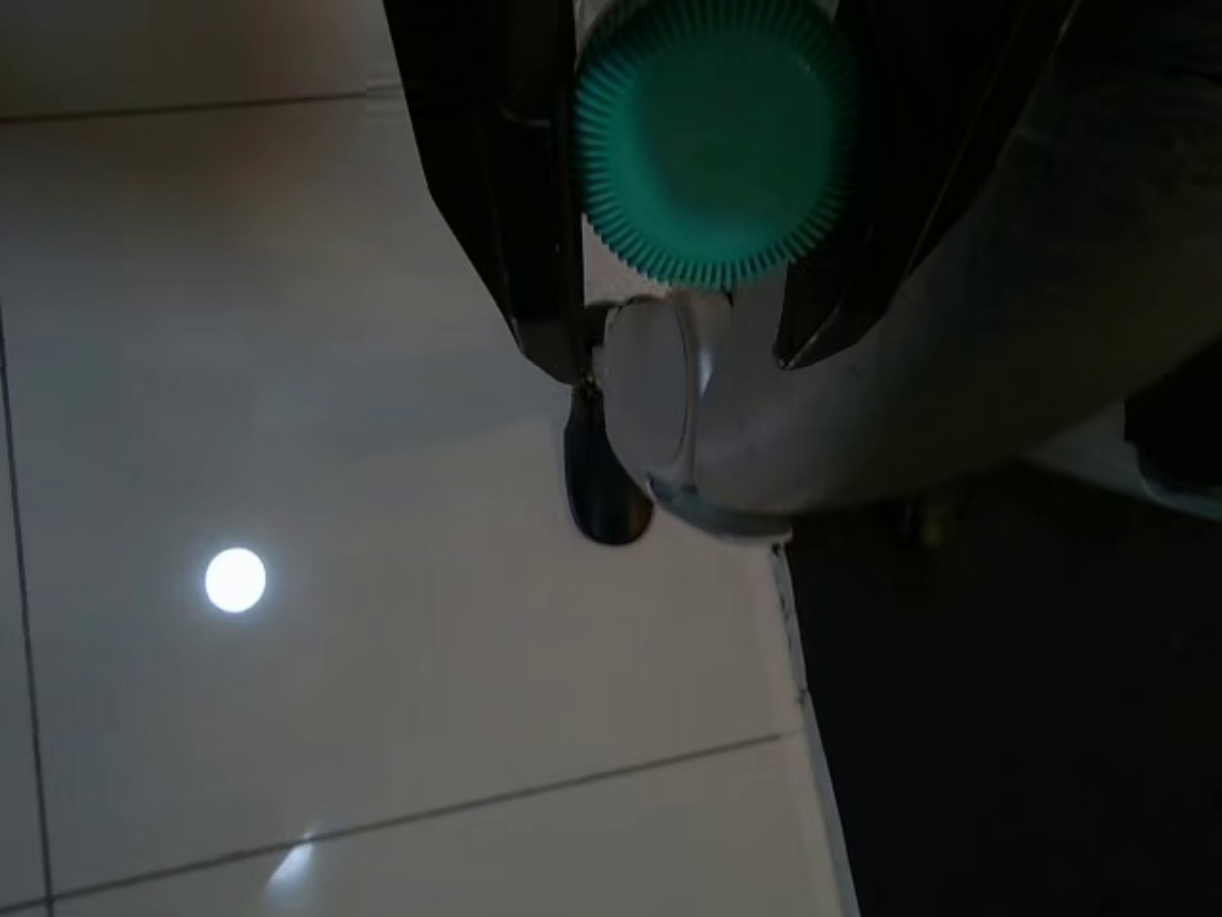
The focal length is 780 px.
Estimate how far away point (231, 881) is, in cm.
55.2
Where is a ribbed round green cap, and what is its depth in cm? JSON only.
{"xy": [715, 115], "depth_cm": 7.4}
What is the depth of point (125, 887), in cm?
54.7
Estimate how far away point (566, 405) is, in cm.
60.4
